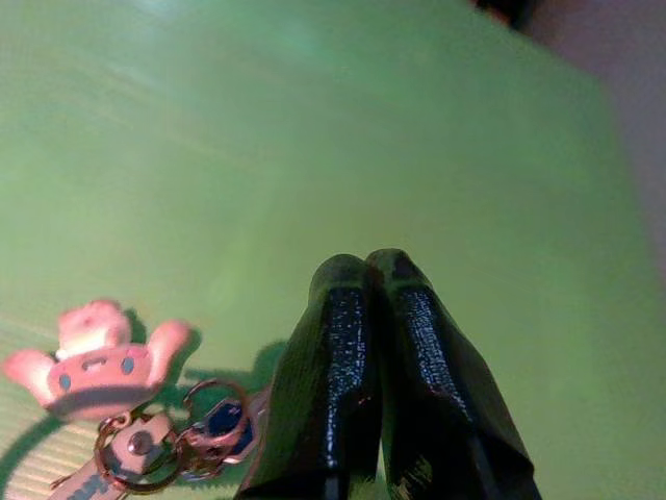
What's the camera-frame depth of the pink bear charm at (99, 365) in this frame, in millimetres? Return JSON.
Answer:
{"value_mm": 129}
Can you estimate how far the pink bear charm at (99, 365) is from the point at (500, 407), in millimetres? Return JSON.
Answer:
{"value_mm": 118}
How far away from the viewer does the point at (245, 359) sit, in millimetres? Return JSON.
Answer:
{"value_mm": 159}
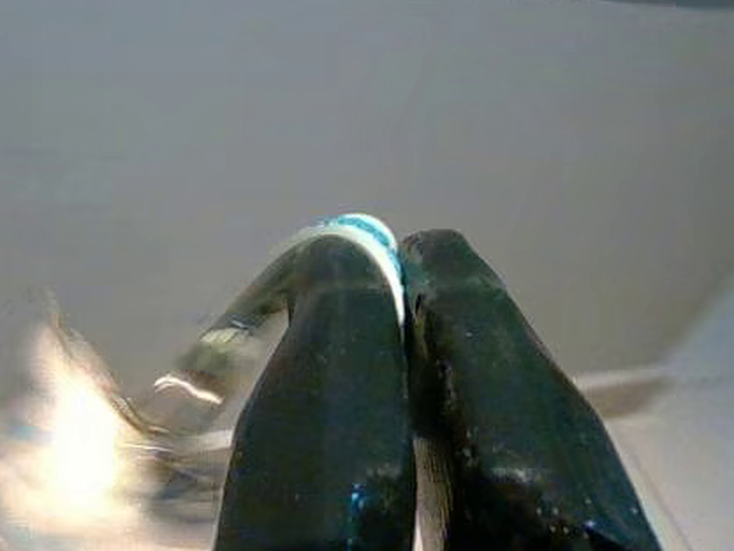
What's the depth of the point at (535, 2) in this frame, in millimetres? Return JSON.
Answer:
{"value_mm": 469}
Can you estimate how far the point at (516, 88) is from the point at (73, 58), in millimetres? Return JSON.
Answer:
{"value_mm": 306}
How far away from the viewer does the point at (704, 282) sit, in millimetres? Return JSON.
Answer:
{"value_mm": 847}
